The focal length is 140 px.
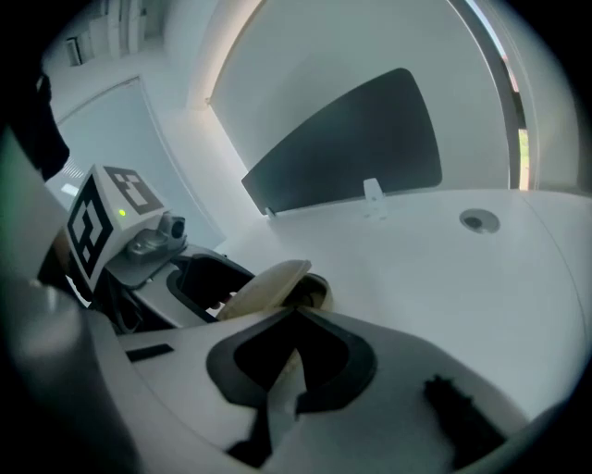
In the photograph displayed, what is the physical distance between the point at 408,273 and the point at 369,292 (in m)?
0.052

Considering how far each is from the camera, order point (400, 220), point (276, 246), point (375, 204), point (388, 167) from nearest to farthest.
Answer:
point (400, 220) → point (388, 167) → point (375, 204) → point (276, 246)

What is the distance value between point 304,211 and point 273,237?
154 millimetres

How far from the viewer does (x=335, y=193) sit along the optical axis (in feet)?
1.286

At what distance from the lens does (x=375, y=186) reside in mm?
296

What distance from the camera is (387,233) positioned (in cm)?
20.9

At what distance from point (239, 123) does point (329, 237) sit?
2.773ft

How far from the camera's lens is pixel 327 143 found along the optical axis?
12.03 inches

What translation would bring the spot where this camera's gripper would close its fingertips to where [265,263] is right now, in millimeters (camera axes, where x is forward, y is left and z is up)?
(221, 72, -13)

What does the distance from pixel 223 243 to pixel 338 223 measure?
2.328 ft

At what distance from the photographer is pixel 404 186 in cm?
25.2

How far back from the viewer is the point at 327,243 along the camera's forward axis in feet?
0.899

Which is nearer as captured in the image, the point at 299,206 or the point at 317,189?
the point at 317,189

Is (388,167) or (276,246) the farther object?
(276,246)

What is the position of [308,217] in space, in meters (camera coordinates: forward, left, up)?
(0.444, -0.034, 0.061)

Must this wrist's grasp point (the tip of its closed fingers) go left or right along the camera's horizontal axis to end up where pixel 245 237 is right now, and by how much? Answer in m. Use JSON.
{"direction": "left", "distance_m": 0.238}

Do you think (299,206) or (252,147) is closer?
(299,206)

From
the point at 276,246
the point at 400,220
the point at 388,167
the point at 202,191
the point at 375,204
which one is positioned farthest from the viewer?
the point at 202,191

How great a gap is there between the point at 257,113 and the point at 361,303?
814mm

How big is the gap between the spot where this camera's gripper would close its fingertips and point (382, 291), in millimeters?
109

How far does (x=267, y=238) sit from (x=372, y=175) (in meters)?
0.361

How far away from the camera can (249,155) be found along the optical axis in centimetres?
76.1

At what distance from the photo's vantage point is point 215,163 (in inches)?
31.14

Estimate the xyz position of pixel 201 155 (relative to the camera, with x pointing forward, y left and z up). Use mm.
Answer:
(730, 633, 530)

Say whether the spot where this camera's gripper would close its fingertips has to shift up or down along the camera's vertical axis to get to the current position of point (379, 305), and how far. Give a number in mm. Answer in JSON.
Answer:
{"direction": "down", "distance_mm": 21}

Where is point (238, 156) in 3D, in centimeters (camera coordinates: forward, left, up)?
(86.5, 42.2, 55.9)

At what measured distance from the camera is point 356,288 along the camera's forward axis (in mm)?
160
